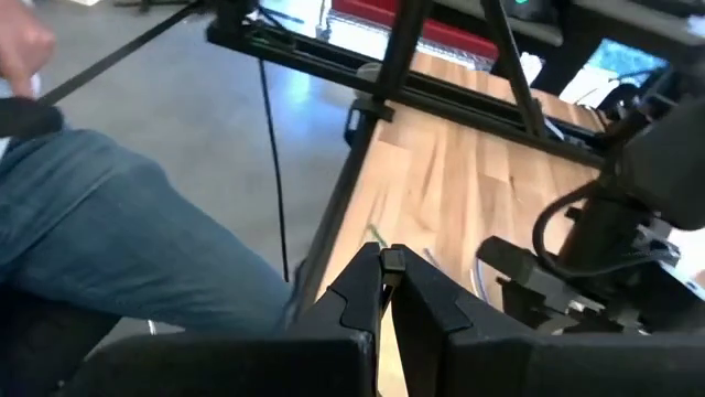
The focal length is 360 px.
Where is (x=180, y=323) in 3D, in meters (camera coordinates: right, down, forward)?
(-0.259, 0.188, 0.530)

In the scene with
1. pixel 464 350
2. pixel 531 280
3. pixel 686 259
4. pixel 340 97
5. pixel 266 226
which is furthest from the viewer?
pixel 340 97

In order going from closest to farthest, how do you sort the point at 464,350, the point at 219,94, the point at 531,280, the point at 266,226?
the point at 464,350, the point at 531,280, the point at 266,226, the point at 219,94

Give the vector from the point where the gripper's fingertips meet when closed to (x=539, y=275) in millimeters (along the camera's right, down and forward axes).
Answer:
(122, 36, 144)

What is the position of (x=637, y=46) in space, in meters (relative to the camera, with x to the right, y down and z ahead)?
(0.590, -0.313, 0.733)

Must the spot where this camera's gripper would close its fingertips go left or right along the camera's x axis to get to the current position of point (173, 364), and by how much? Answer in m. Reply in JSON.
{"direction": "left", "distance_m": 0.028}

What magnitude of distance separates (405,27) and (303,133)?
127.4cm

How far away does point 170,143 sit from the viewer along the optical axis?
4.814ft

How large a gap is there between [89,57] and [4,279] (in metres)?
1.743

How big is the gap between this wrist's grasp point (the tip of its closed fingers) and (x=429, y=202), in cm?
30.6

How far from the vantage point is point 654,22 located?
707mm

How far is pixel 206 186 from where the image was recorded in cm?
135.9

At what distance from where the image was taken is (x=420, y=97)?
0.518m

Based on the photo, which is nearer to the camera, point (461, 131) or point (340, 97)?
point (461, 131)

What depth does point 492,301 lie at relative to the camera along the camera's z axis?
1.108 feet

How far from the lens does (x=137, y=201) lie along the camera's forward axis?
1.607ft

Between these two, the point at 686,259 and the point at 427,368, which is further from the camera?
the point at 686,259

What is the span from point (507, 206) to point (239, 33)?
436mm

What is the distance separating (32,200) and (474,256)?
52.1 centimetres

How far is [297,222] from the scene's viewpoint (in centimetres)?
133.8

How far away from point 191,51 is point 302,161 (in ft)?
3.315

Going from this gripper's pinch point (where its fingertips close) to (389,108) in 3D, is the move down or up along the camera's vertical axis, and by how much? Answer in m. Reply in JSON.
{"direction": "up", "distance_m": 0.143}

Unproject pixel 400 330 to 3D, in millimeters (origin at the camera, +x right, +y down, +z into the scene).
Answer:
(12, 32, 87)

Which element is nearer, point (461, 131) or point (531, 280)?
point (531, 280)

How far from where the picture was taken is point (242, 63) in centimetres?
196.8

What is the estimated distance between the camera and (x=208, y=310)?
52.3 cm

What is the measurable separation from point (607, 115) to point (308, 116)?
1.359 metres
